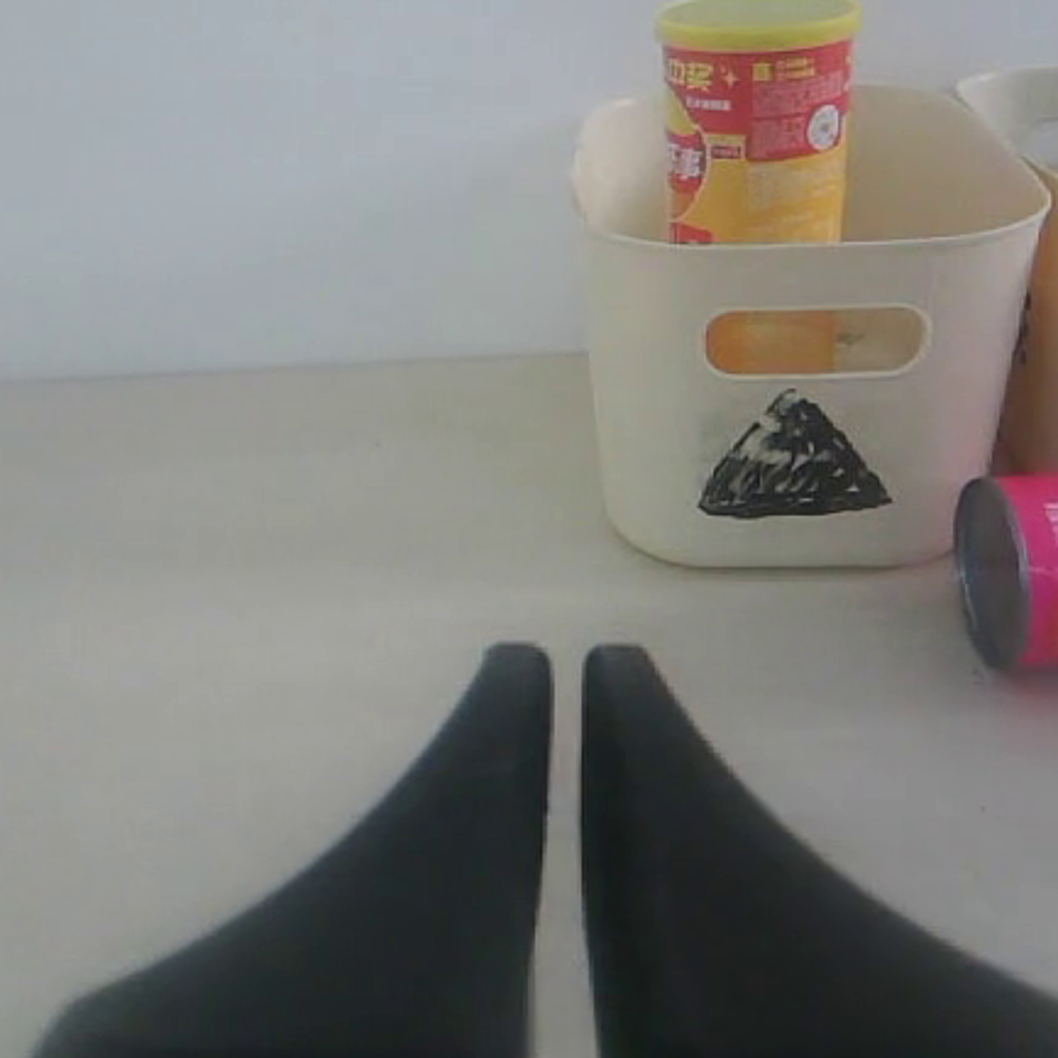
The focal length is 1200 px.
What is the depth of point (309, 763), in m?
0.40
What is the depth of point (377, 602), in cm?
48.5
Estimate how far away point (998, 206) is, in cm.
49.5
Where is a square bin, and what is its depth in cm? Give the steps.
Pixel: (841, 463)
Edge pixels: (589, 341), (1018, 318)
Apparent span = √((1018 - 589)² + (341 - 318)²) = 430 px
True span ≈ 15.9 cm
Depth = focal length × true span / apparent span = 1200 × 15.9 / 430 = 44.4 cm
